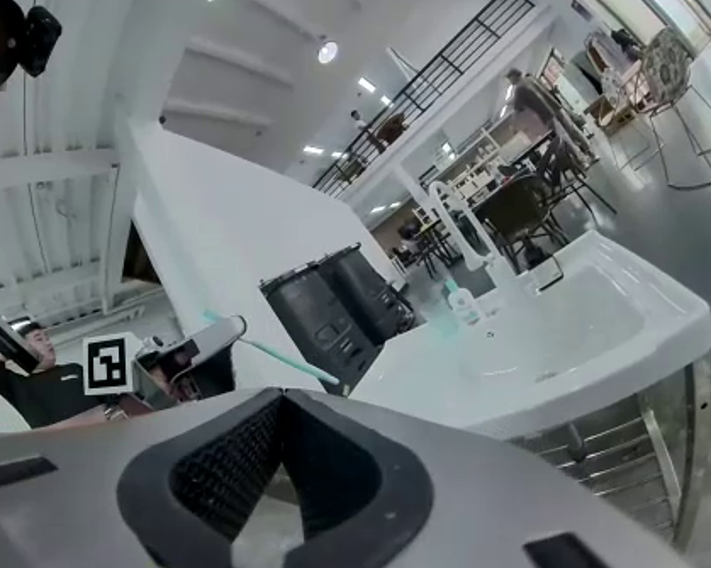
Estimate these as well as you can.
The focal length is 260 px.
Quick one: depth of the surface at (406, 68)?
~474.6 cm
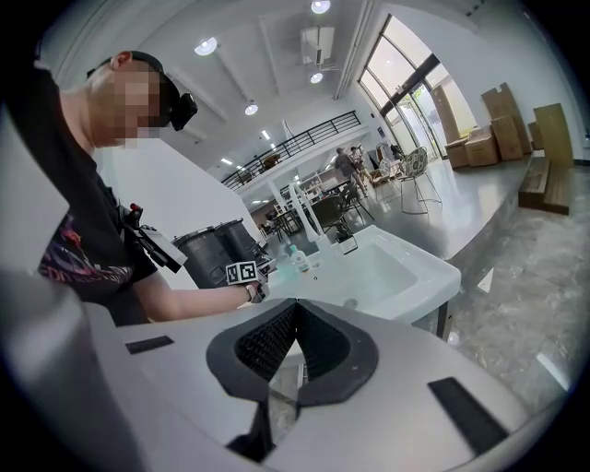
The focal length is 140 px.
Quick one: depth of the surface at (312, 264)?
~62.9 cm
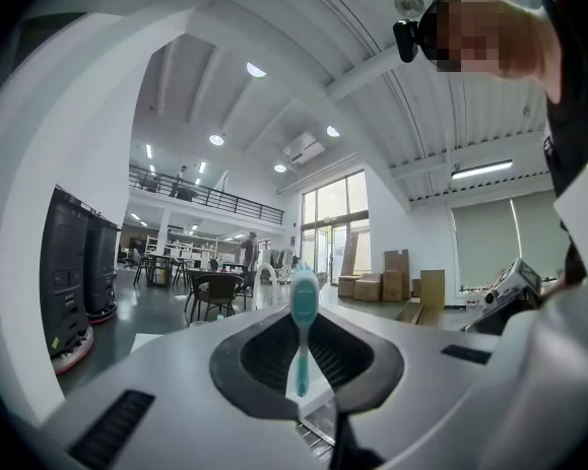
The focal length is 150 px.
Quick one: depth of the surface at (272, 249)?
~713.4 cm
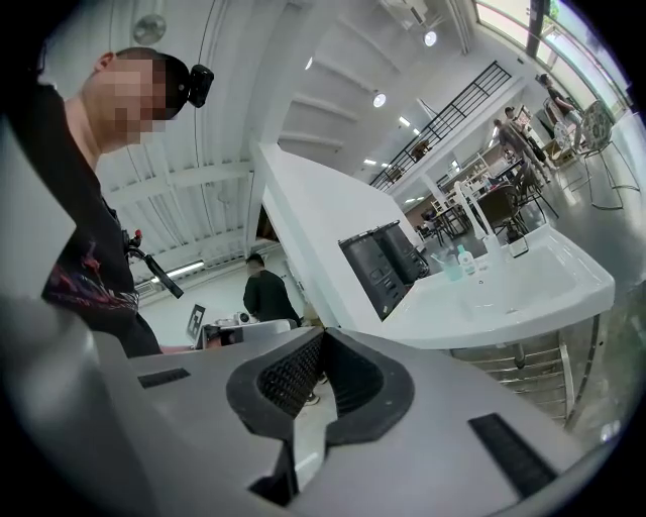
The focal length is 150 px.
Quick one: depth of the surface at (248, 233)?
~282.8 cm
